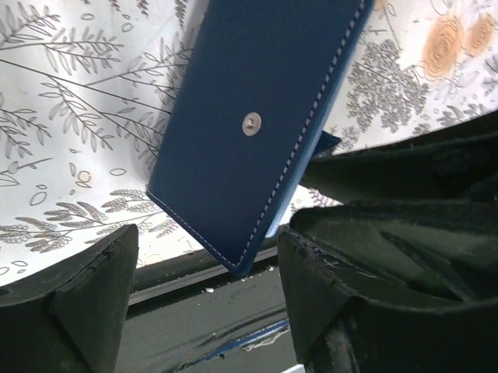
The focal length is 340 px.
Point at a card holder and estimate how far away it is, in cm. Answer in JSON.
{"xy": [242, 144], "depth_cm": 13.0}
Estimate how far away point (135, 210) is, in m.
0.18
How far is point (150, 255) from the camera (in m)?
0.20
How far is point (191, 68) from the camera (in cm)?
15.9
